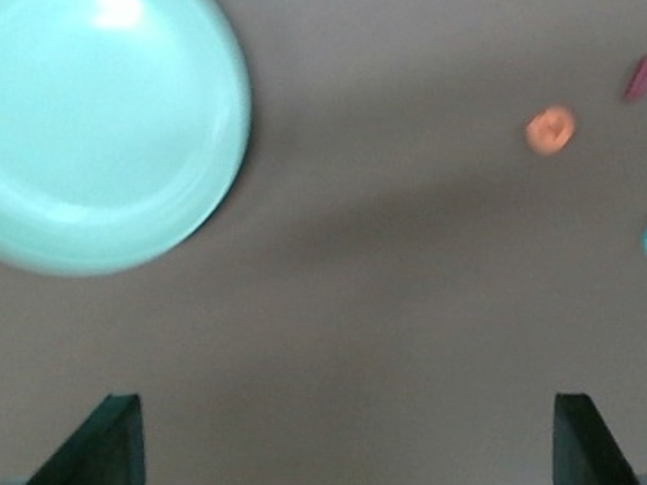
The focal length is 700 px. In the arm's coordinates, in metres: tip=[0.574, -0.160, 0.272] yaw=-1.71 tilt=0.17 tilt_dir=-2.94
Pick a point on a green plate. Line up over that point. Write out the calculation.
Green plate: at (65, 99)
Spot straight below the gripper: (350, 135)
Error right in the picture ≈ -0.169 m
Error up in the picture ≈ 0.029 m
Picture right, in the arm's axes = (cos(yaw), sin(yaw)) = (cos(-1.71), sin(-1.71)) = (-0.139, -0.990)
Picture up, in the arm's axes = (-sin(yaw), cos(yaw)) = (0.990, -0.139)
Move = error right × picture right + error up × picture up = -0.169 × (-0.139, -0.990) + 0.029 × (0.990, -0.139) = (0.052, 0.163) m
New position = tip + move = (0.574, -0.160) + (0.052, 0.163) = (0.626, 0.003) m
Distance to move = √(0.052² + 0.163²) = 0.171 m
Lined up to begin with (within 0.02 m)? 0.171 ≥ 0.02, so no
